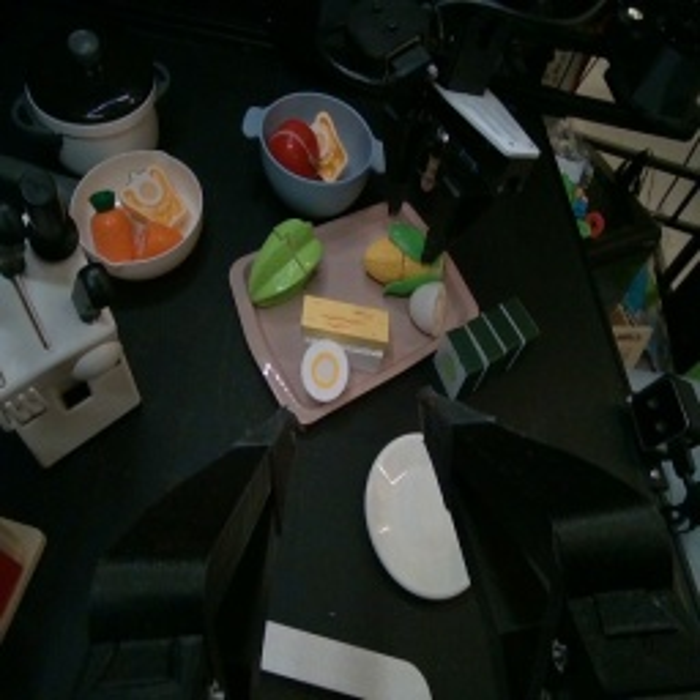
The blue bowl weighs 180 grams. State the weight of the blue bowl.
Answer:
180 grams
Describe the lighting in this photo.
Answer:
dim and dark
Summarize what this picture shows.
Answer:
A robot gripper is positioned over a dark table with toy food on a tray, bowls of toy food, a pot and a white plate.
Give an estimate of the distance between the corn at (x=400, y=266) and the white plate at (x=425, y=512). In centimetres, please. Answer in a sentence.
Answer:
My estimate is 17.8 centimeters.
Please report the distance between the lens and the corn at (x=400, y=266). In centimetres, please. Tell me briefly.
Answer:
42.2 centimeters or so.
